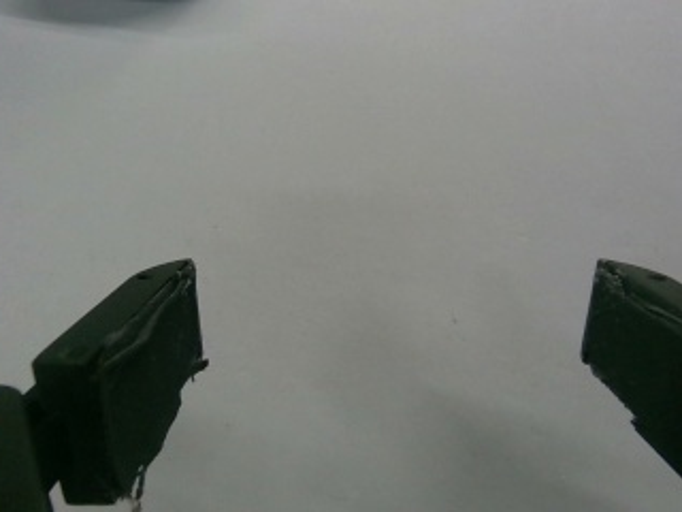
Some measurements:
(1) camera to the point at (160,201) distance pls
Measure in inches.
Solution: Close to 7.2in.
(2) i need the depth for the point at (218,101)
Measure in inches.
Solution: It's 8.5in away.
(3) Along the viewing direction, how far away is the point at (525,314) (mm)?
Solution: That's 149mm.
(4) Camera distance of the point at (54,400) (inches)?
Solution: It's roughly 2.5in from the lens.
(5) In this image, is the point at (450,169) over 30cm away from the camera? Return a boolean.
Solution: false
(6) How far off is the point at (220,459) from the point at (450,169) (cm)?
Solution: About 13.3cm apart.
